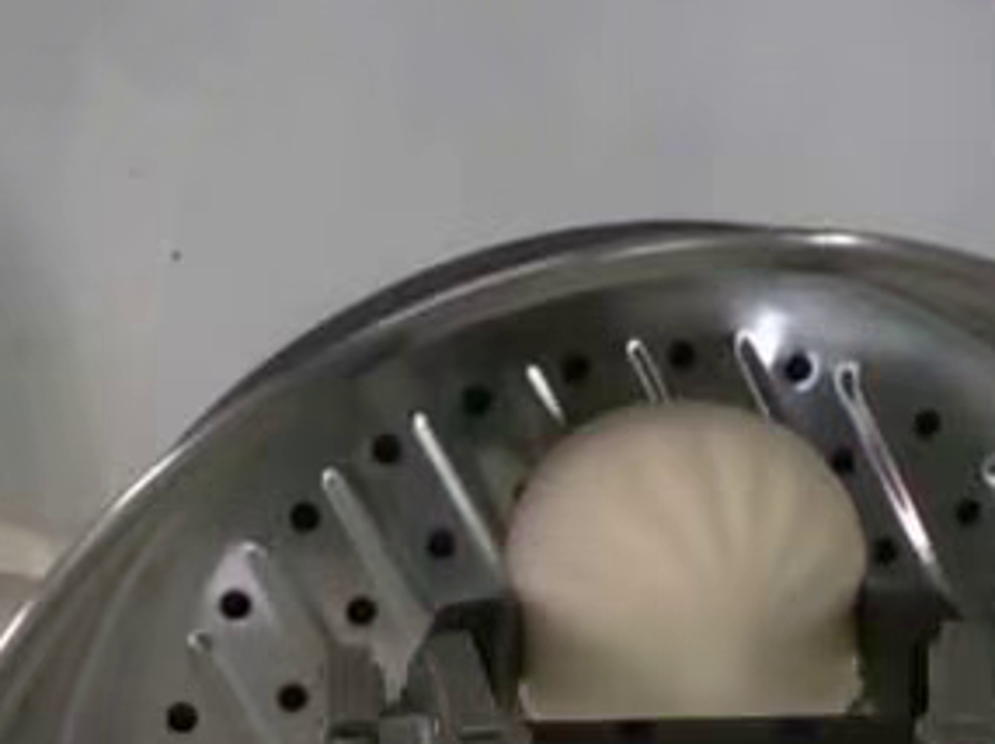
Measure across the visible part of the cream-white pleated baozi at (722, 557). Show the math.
Physical span ≈ 7.4 cm
Endpoints: (506, 562), (864, 555)
Span in pixels = sqrt((864 - 506)^2 + (562 - 555)^2) = 358 px
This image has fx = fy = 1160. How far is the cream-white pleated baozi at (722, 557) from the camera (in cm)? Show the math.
Depth = focal length * physical span / span in pixels = 1160 * 7.4 / 358 = 24.0 cm
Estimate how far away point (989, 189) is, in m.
0.431
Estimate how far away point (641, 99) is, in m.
0.404
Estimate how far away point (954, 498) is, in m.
0.274
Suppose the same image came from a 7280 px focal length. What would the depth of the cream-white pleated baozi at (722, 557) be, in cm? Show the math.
Depth = focal length * physical span / span in pixels = 7280 * 7.4 / 358 = 150.5 cm
